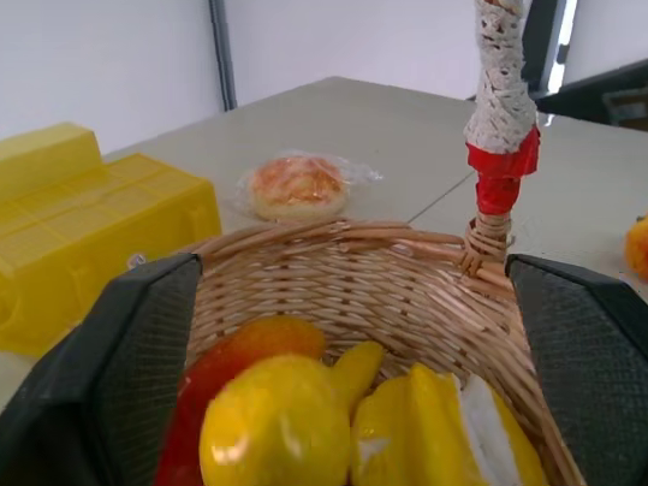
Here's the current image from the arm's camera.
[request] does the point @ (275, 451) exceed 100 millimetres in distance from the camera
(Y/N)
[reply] Y
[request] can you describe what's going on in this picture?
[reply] a gripper is reaching over a wicker basket with yellow and red fruit-like items in it, on a pale grey surface. there's a bright yellow plastic object to the left and a round bread-like item in clear plastic wrap behind the basket. the basket's handle is wrapped in whitish material with a band of red near the bottom.
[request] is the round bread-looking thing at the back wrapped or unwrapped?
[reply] wrapped in clear plastic
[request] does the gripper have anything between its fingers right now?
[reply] it doesn't look like it's gripping anything, its fingers are spread apart over the basket.
